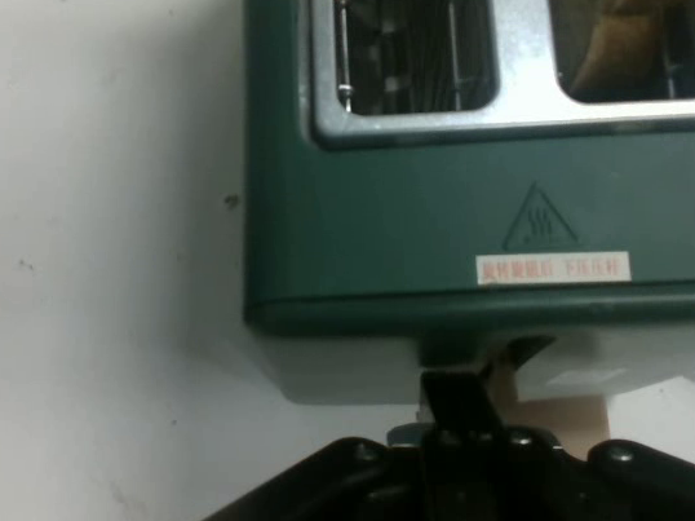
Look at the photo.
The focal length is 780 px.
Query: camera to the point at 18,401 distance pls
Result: About 11.9 inches
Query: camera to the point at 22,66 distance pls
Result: About 13.5 inches
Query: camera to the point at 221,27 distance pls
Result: About 13.7 inches
